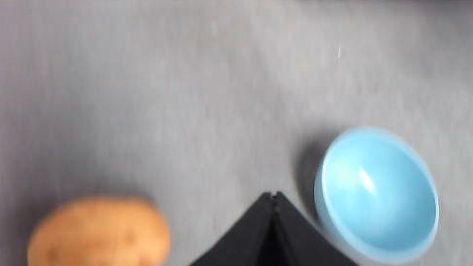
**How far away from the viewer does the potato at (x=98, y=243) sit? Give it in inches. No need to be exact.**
Approximately 12 in

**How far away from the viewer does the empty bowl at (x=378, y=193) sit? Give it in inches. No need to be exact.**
Approximately 18 in

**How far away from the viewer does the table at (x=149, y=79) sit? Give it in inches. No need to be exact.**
Approximately 17 in

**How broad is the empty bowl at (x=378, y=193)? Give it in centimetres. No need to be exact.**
Approximately 12 cm

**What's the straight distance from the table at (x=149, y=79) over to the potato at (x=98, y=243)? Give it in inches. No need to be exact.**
Approximately 7 in

